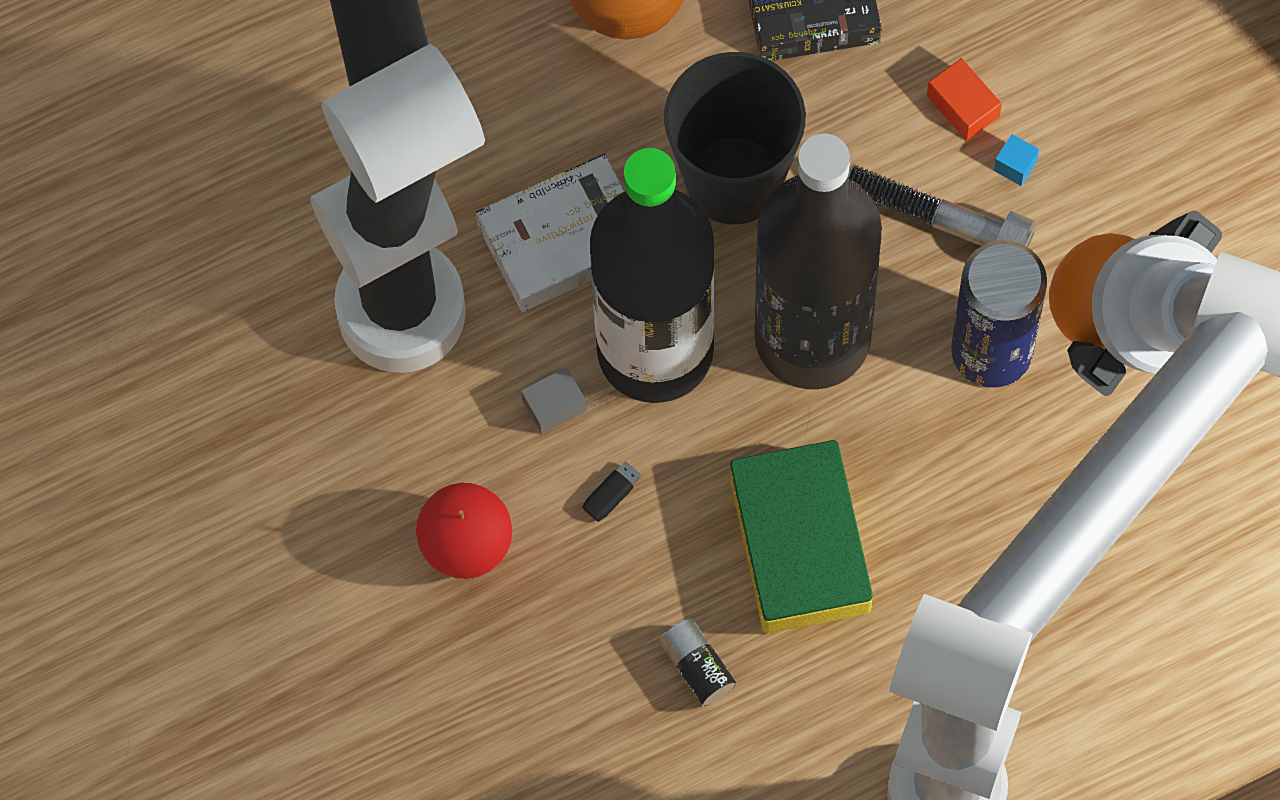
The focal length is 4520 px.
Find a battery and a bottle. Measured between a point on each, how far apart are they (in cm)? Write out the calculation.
Battery: at (697, 662), depth ≈ 283.2 cm
Bottle: at (653, 284), depth ≈ 273.0 cm
Difference across the image ≈ 23.6 cm
Depth difference = 283.2 - 273.0 = 10.2 cm
Total distance = √(difference across the image² + depth difference²) = √(23.6² + 10.2²) = 25.7 cm
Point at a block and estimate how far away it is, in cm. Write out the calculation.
Location: (554, 400)
Edges: (529, 413), (578, 387)
Apparent size = √((578 - 529)² + (413 - 387)²) = 55 px
Physical size ≈ 3.6 cm
Distance from the camera = focal length × physical size / apparent size = 4520 × 3.6 / 55 = 295.9 cm
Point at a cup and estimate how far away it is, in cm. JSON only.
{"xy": [734, 132], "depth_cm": 296.7}
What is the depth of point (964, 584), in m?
2.873
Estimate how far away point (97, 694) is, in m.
2.857
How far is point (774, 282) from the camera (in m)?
2.768
